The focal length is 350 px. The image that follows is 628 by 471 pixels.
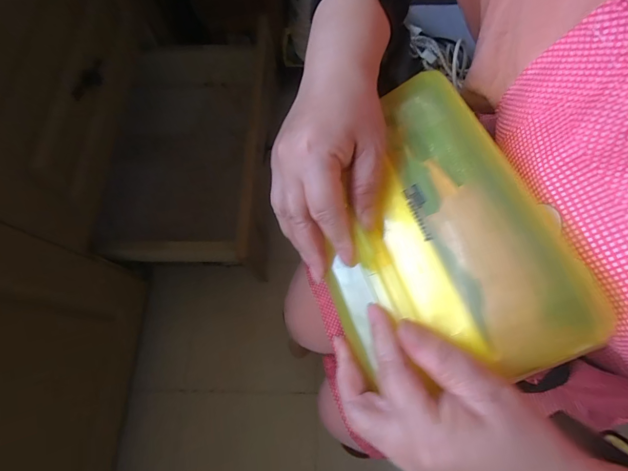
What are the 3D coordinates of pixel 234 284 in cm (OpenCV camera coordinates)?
(-19.3, 12.0, 85.3)

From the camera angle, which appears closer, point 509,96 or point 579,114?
point 579,114

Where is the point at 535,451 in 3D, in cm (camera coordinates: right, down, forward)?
(10.6, 10.3, 16.3)

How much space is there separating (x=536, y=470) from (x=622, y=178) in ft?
0.501

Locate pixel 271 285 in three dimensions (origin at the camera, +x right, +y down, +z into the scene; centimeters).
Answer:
(-10.0, 11.9, 83.9)

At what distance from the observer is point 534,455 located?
16.3 cm

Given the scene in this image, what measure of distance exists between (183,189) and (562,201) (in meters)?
0.749

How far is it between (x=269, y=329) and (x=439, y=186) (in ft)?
2.213

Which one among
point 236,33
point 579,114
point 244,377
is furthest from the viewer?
point 236,33

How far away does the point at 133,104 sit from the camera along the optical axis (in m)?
0.853

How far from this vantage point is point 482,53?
269mm

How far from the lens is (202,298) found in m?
0.853

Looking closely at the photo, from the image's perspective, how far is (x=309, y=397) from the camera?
78.8 cm

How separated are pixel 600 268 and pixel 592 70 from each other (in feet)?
0.351

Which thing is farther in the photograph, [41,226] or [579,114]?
[41,226]

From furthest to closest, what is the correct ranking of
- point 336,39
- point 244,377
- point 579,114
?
point 244,377 → point 336,39 → point 579,114

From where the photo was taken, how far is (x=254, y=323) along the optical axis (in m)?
0.830

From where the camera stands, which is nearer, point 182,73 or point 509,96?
point 509,96

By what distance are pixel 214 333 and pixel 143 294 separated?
7.13 inches

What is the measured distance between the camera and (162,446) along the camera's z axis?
2.601 ft

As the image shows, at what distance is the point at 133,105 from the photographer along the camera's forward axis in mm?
855

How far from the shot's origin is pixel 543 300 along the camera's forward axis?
0.595 ft

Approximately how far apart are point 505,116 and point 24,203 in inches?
22.80
